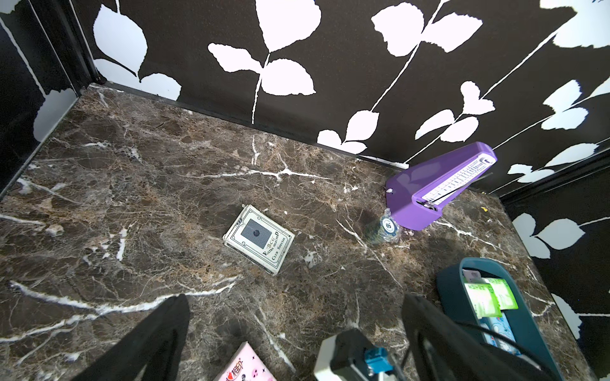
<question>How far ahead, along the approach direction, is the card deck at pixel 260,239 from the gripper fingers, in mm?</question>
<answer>192 mm or so.</answer>
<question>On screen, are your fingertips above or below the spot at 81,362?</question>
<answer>In the picture, the fingertips are above the spot at 81,362.</answer>
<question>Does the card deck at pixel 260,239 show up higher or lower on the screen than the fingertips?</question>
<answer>The card deck at pixel 260,239 is higher in the camera image.</answer>
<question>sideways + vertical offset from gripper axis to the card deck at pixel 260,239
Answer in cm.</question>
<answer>Shift 6.0 cm to the left and 12.8 cm down.</answer>
